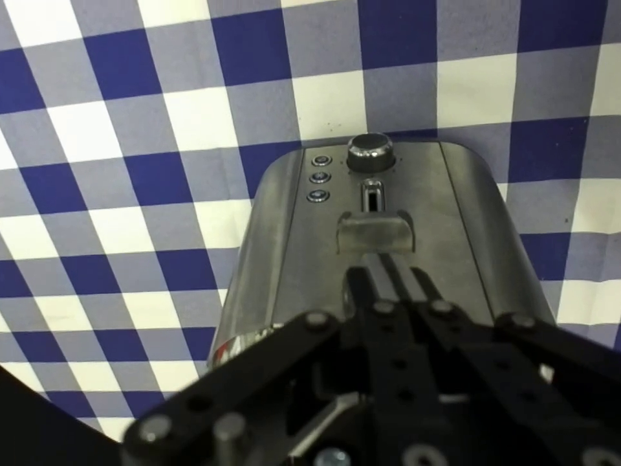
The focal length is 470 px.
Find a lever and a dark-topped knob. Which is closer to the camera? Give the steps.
Lever: pixel (376, 233), depth ≈ 19.4 cm
Dark-topped knob: pixel (370, 152), depth ≈ 24.8 cm
Comparison: 19.4 < 24.8
Answer: lever
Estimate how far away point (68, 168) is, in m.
0.351
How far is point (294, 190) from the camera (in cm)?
25.6
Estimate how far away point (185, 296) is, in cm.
40.0
